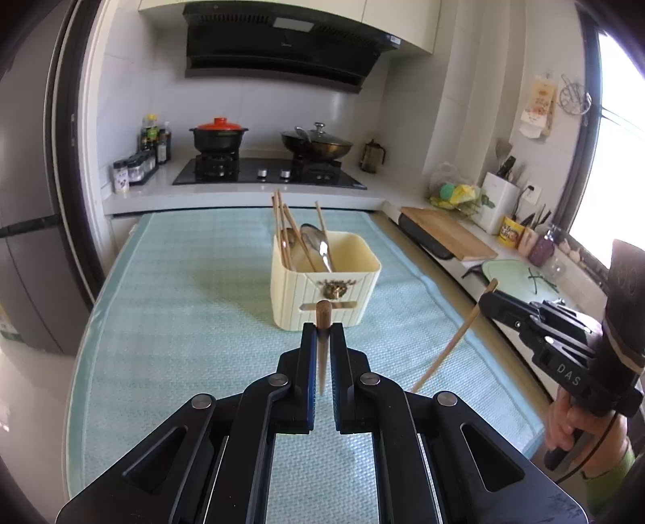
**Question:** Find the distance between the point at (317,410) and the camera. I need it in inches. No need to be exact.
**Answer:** 12

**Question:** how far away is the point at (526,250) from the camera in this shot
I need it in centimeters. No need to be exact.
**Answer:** 76

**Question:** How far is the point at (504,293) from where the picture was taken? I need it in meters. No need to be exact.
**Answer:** 0.16

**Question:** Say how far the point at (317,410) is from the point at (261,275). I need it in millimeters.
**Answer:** 303

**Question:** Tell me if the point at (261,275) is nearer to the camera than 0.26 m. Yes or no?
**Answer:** no

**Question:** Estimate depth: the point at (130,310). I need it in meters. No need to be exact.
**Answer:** 0.35

